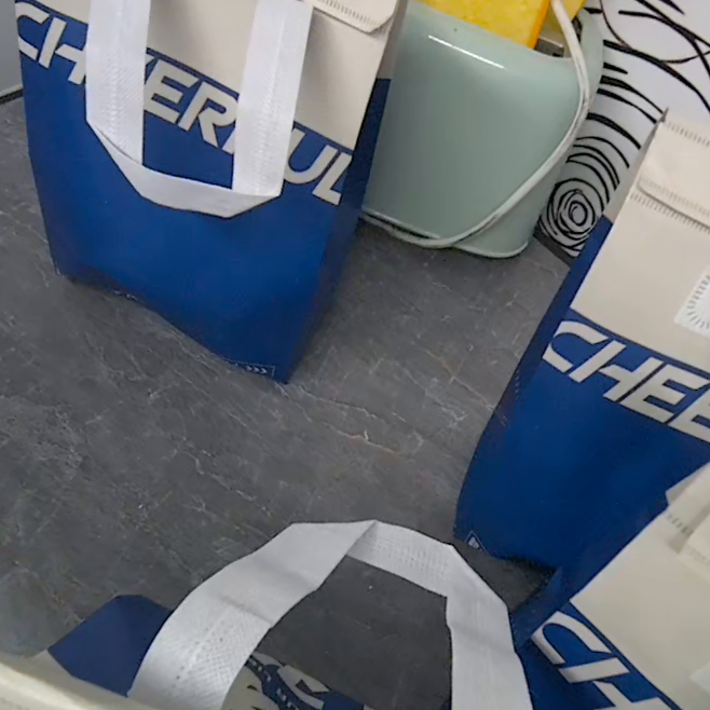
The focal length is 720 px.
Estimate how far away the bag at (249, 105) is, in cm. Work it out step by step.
Real size ≈ 19.6 cm
Edges: (22, 53), (375, 134)
Size in pixels = sqrt((375 - 22)^2 + (134 - 53)^2) = 362 px
Distance from the camera = focal length * real size / size in pixels = 720 * 19.6 / 362 = 39.0 cm
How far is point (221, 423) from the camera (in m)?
0.498
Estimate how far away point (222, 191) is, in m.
0.345
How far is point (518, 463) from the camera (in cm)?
41.0
